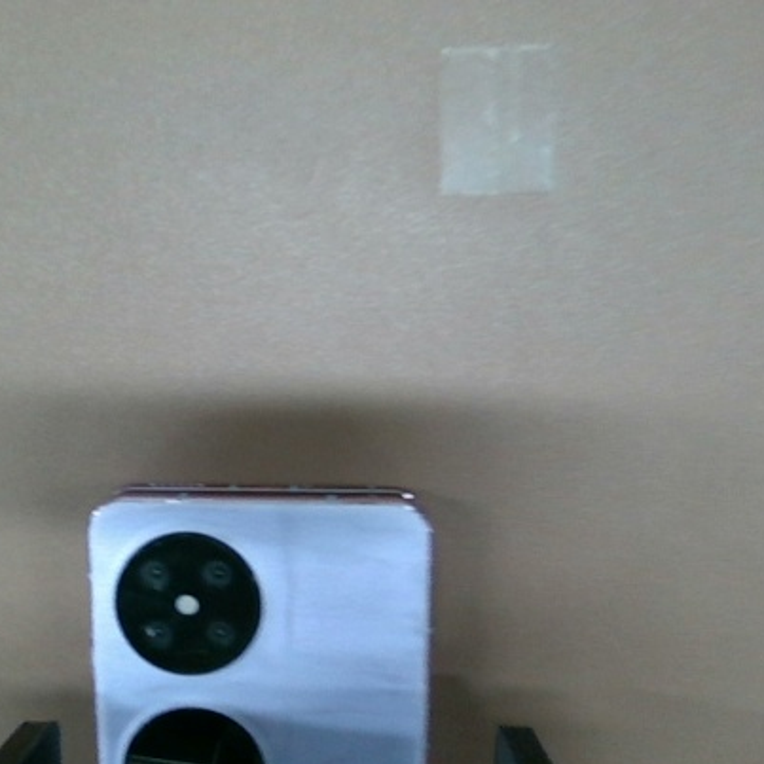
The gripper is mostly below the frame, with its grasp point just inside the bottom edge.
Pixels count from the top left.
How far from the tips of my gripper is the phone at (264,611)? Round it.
3 cm
